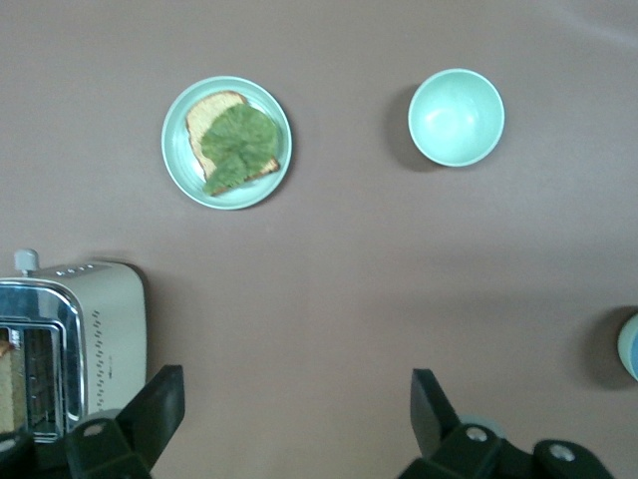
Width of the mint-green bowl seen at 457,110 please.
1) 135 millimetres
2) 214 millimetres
1
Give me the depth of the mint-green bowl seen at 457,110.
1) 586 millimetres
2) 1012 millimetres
1
